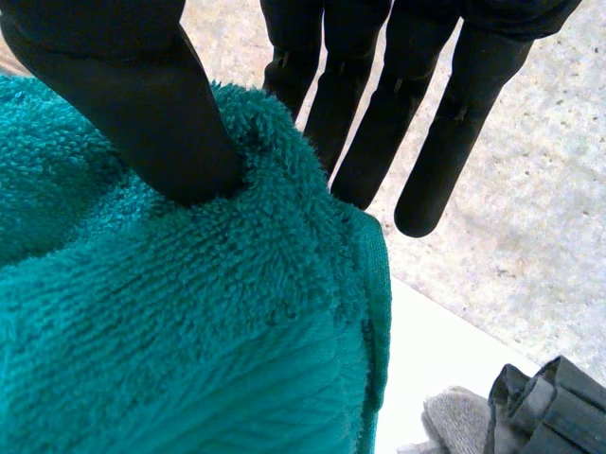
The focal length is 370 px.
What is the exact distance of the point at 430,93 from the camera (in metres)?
0.620

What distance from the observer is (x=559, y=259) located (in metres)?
0.600

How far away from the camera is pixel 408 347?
0.486 meters

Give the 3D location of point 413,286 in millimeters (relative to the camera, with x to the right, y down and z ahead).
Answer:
(209, 115, 686)

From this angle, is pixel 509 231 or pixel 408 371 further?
pixel 509 231

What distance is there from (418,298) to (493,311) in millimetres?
130

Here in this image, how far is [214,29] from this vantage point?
751 millimetres

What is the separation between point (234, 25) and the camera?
0.733m

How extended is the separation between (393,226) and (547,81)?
32.4cm

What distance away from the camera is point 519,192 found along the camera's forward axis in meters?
0.602

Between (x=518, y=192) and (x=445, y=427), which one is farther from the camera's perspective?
(x=518, y=192)

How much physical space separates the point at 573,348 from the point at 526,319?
0.082 m

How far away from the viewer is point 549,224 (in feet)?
1.956

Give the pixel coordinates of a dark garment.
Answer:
(549, 407)

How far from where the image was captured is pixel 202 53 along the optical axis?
2.527 ft

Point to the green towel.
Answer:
[143,330]

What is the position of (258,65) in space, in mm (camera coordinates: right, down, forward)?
(-80, -310, 729)

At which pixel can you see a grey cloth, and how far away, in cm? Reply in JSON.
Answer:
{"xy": [453, 423], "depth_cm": 32.1}

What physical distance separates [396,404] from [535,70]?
528 millimetres
